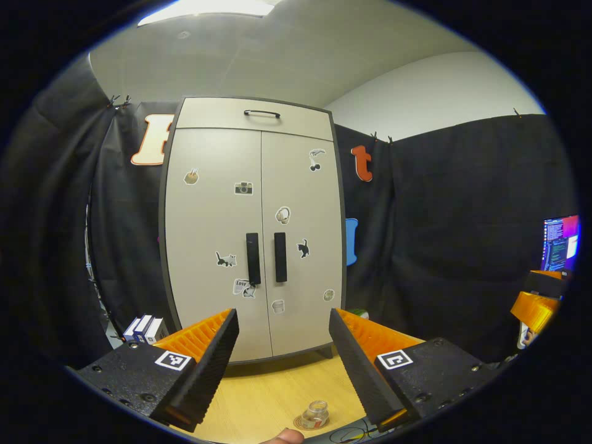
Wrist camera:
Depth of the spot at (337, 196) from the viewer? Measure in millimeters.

598 millimeters

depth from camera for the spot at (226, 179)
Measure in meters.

0.472 meters

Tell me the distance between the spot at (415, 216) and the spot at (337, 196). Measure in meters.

0.994 meters

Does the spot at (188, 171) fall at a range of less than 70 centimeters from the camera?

Yes

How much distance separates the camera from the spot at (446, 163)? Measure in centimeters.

104.2 centimeters

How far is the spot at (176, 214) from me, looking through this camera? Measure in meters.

0.407 meters

